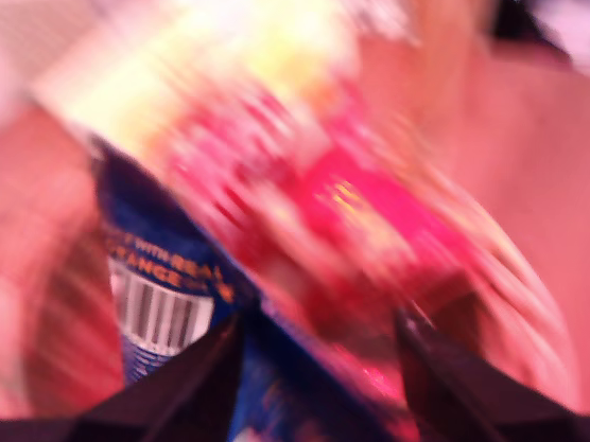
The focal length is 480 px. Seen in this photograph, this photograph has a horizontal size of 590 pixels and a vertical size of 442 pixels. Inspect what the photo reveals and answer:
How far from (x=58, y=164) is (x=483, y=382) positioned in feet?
1.47

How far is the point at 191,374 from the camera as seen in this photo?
96 millimetres

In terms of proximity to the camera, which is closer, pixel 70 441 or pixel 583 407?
pixel 70 441

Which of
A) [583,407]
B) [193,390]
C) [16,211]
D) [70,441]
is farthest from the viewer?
[16,211]

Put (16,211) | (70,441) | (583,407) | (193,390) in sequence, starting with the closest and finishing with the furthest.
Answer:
(70,441)
(193,390)
(583,407)
(16,211)

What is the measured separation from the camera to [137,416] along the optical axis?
0.264ft

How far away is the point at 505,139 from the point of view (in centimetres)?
35.9

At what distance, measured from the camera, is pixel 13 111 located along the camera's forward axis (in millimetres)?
499

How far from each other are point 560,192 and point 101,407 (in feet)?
1.05

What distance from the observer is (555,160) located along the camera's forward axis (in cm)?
33.7

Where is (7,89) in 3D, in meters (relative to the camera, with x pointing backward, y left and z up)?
(-0.488, 0.287, 0.132)

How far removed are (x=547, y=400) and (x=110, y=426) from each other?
71 mm

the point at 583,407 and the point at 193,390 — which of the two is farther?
the point at 583,407

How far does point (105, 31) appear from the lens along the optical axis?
43.6 cm

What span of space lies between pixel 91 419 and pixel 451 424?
0.213 feet

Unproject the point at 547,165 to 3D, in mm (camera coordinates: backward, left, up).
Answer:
(-335, -176, 39)

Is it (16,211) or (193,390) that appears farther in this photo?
(16,211)

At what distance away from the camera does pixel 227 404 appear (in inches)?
4.53

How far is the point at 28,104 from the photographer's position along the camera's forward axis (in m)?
0.51

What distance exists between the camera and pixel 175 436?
3.36 inches

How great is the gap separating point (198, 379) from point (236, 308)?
37 mm

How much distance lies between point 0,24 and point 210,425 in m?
0.48

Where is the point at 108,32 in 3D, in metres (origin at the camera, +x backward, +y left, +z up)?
(-0.438, 0.168, 0.170)
